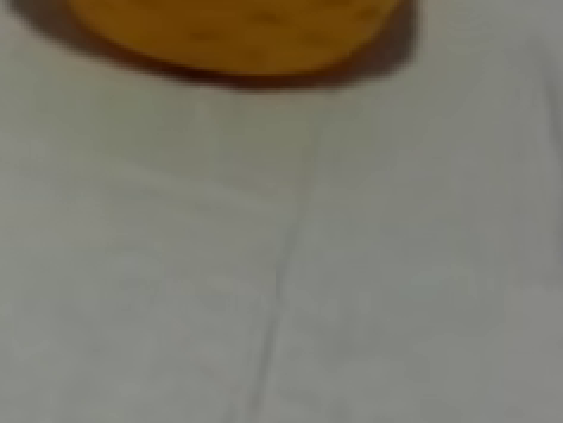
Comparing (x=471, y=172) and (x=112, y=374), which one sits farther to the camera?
(x=471, y=172)

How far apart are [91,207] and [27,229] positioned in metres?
0.025

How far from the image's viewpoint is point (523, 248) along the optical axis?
34.3 cm

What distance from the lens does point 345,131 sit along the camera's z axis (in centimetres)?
36.9

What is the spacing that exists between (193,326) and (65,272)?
4.8 centimetres

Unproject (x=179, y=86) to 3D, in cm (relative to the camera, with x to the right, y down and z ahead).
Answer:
(-4.1, -5.1, 37.1)

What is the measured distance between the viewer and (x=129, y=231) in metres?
0.320

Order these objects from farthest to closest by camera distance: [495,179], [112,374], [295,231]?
1. [495,179]
2. [295,231]
3. [112,374]

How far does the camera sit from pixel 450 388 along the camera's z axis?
0.977 ft

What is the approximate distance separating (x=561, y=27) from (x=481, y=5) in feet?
0.140

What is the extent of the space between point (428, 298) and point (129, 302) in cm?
10.4

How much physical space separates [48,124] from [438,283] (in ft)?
0.521

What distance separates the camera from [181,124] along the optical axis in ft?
1.174

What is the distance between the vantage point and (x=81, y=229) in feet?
1.044

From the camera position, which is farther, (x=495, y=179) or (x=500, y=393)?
(x=495, y=179)

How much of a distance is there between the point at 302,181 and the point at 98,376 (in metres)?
0.111

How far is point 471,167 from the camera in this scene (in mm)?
367

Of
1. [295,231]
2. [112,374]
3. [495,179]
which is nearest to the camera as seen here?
[112,374]

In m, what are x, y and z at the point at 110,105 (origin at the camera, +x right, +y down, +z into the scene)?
(-0.067, -0.042, 0.360)

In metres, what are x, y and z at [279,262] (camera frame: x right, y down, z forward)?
(-0.001, 0.018, 0.321)

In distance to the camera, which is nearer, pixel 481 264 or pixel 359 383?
pixel 359 383

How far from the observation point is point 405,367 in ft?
0.988

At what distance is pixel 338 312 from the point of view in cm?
31.1
